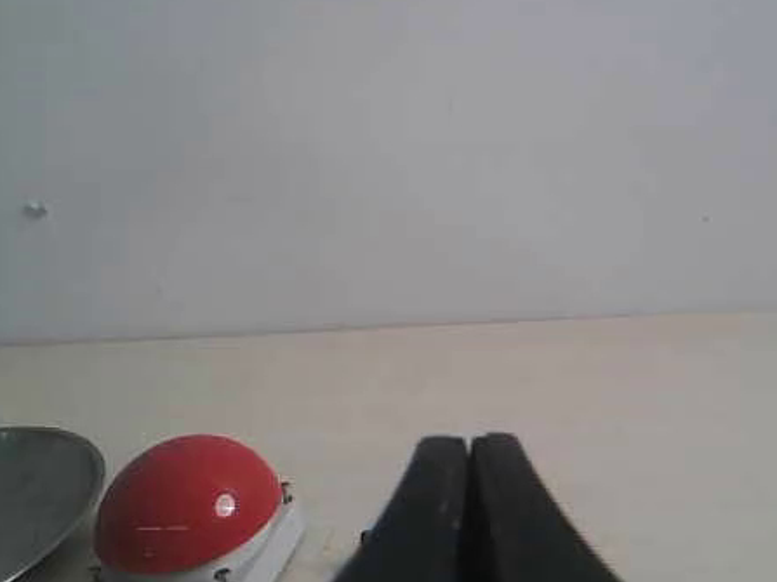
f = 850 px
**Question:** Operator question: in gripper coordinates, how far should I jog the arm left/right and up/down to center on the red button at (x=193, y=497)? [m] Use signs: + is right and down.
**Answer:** -0.126, 0.176

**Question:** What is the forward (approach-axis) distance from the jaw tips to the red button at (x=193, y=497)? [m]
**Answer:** 0.247

